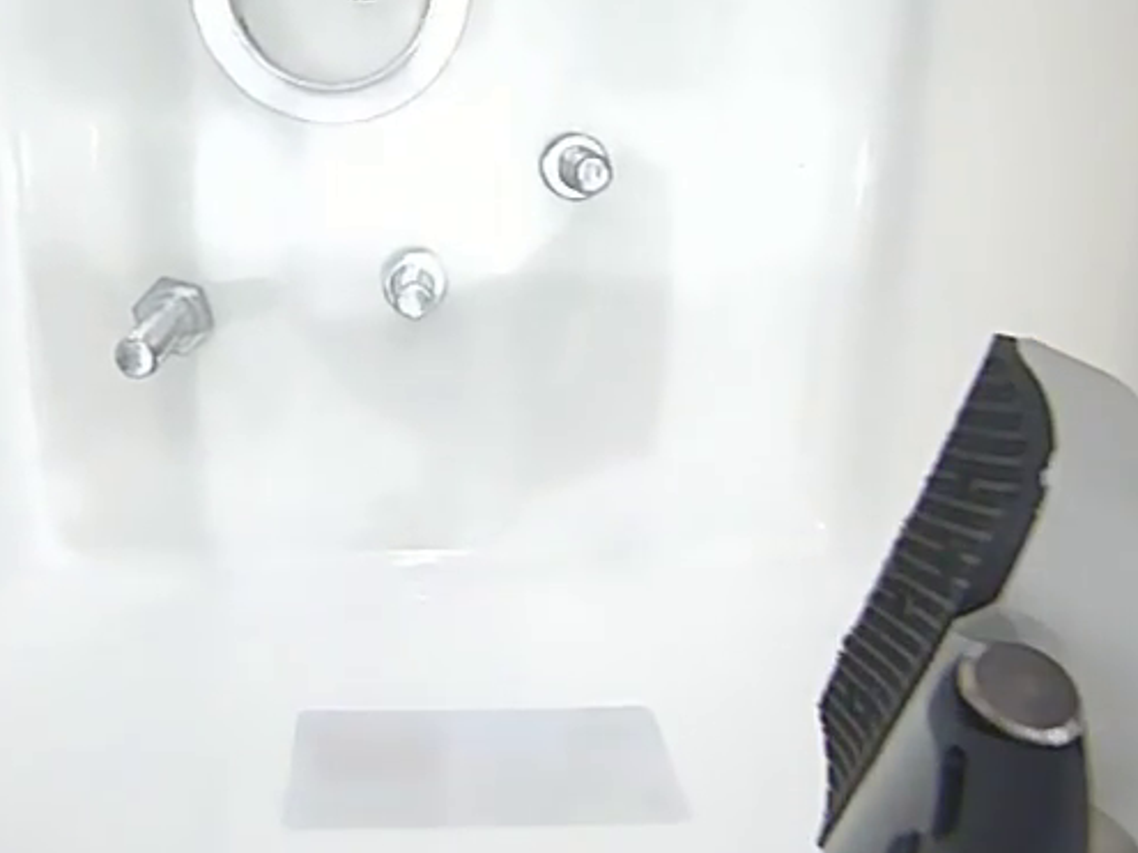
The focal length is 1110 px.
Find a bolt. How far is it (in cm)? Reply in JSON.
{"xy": [173, 318], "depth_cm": 21.4}
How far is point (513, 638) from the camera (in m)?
0.240
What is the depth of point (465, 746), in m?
0.181
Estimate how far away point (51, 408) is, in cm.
22.5
